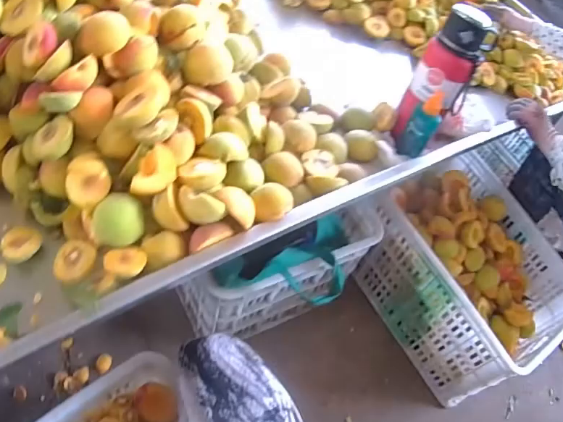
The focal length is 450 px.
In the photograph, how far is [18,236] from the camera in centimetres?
51.8

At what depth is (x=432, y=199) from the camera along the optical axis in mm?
1025

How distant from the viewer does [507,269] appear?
3.289 ft

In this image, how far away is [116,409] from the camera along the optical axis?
61.0cm

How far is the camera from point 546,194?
0.98 metres

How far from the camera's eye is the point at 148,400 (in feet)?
2.02

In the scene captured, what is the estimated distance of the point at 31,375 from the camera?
831 millimetres

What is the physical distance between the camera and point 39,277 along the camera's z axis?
0.52 meters

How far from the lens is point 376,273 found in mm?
1038
